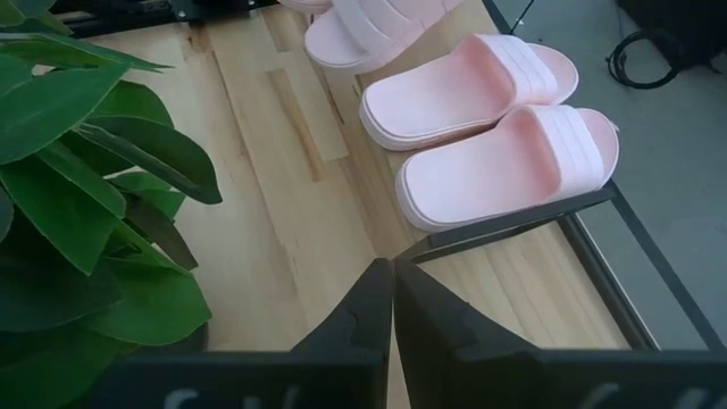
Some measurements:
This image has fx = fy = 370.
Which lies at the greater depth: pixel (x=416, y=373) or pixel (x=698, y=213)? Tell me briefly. Depth comparison of pixel (x=416, y=373) and pixel (x=698, y=213): the farther is pixel (x=698, y=213).
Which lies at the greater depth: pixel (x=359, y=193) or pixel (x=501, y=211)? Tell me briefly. Depth comparison of pixel (x=359, y=193) and pixel (x=501, y=211): the farther is pixel (x=359, y=193).
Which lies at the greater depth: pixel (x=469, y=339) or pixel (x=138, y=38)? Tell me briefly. Depth comparison of pixel (x=469, y=339) and pixel (x=138, y=38): the farther is pixel (x=138, y=38).
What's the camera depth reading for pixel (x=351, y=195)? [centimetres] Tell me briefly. The range from the camera to pixel (x=351, y=195) is 51.4 cm.
